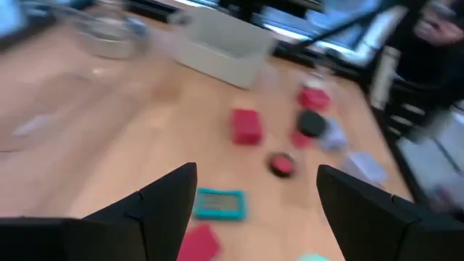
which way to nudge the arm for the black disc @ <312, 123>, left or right right
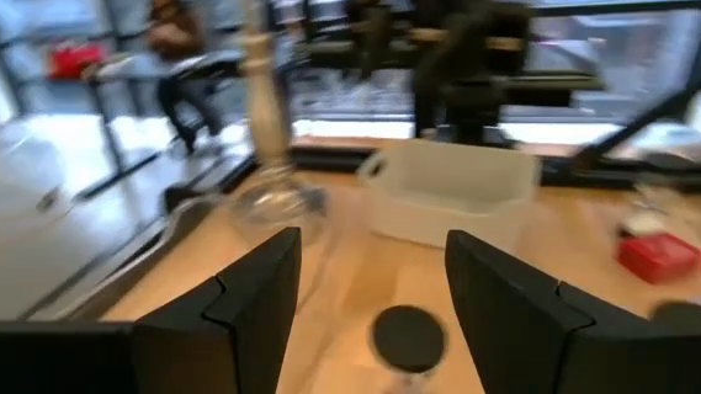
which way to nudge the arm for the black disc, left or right right
